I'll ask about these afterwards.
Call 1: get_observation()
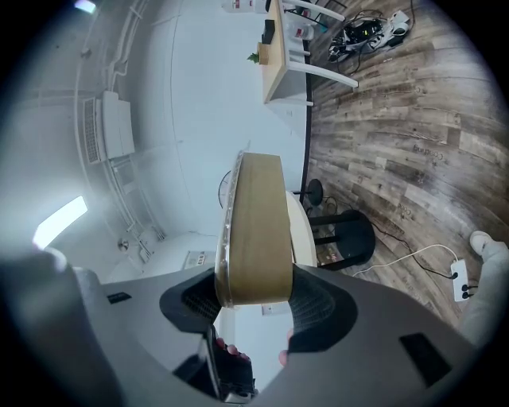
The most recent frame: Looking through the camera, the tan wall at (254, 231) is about 0.09 meters away.
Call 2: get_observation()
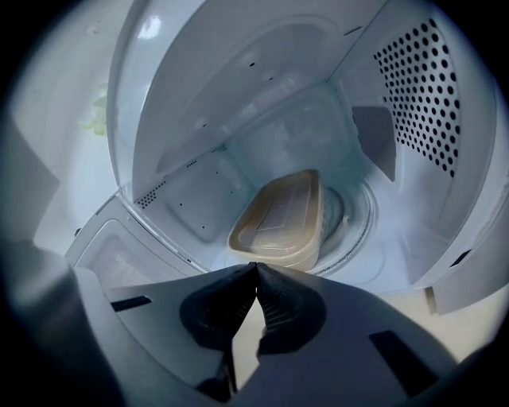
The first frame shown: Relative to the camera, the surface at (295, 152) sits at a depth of 1.84 meters.
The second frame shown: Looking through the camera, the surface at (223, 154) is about 0.31 meters away.
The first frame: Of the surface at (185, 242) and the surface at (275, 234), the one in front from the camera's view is the surface at (275, 234).
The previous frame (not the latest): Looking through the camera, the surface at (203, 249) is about 2.04 meters away.
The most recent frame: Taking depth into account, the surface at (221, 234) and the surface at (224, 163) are 0.19 meters apart.
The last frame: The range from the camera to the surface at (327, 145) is 0.22 meters.
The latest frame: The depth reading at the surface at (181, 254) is 0.18 meters.
